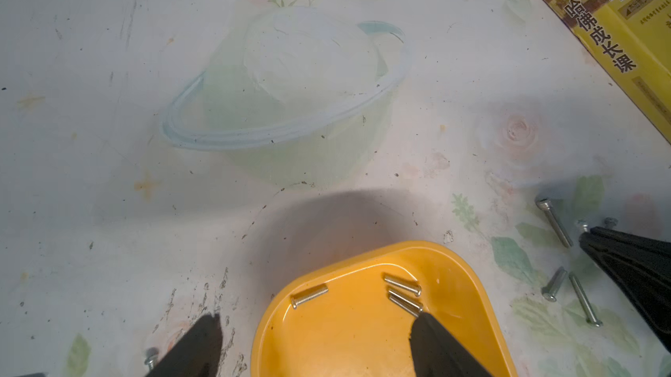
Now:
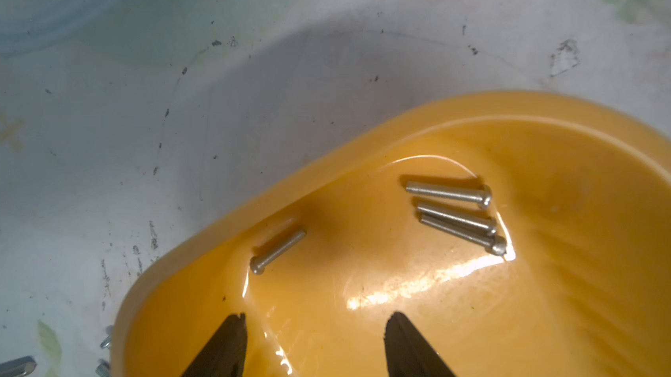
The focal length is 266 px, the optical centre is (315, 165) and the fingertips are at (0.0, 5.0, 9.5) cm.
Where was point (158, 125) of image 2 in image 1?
[256, 211]
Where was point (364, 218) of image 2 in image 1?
[361, 292]
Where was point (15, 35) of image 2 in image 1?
[186, 138]
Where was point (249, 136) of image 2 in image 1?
[308, 232]
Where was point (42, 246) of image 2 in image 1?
[125, 269]
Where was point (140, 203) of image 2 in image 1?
[224, 254]
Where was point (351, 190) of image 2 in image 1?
[356, 274]
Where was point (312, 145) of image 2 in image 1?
[340, 246]
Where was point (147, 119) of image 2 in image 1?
[250, 206]
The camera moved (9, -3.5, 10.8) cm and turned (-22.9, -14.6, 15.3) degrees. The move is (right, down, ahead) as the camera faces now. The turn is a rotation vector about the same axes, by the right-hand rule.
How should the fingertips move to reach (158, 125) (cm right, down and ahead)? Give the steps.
Match in image 1: (256, 211)
Lens distortion: small
With the camera's turn undone = (256, 211) rotated by (22.9, 14.6, -15.3) degrees = (324, 109)
Parallax in x = 324 - 158 = 166 px
Pixels from centre = 324 - 315 = 9 px
Depth = (focal length * move right - pixels from centre * move ahead) / parallax = (266 * 9 - 9 * 10.8) / 166 = (2394 - 97.2) / 166 = 2296.8 / 166 = 13.8 cm
Right of the camera = (x - centre x) * depth / focal length = (158 - 315) * 13.8 / 266 = -8.1 cm
Down from the camera = (y - centre y) * depth / focal length = (125 - 165) * 13.8 / 266 = -2.1 cm
Offset = (right, down, depth) - fingertips = (-8.1, -2.1, 13.8) - (0.0, 5.0, 9.5) = (-8.1, -7.1, 4.3) cm
Between the fingers? no
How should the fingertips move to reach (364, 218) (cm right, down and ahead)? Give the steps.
Match in image 1: (361, 292)
Lens distortion: small
With the camera's turn undone = (361, 292) rotated by (22.9, 14.6, -15.3) degrees = (446, 158)
Parallax in x = 446 - 364 = 82 px
Pixels from centre = 446 - 315 = 131 px
Depth = (focal length * move right - pixels from centre * move ahead) / parallax = (266 * 9 - 131 * 10.8) / 82 = (2394 - 1414.8) / 82 = 979.2 / 82 = 11.9 cm
Right of the camera ≈ 2.2 cm
Down from the camera ≈ 2.2 cm
Offset = (right, down, depth) - fingertips = (2.2, 2.2, 11.9) - (0.0, 5.0, 9.5) = (2.2, -2.8, 2.4) cm
Between the fingers? no
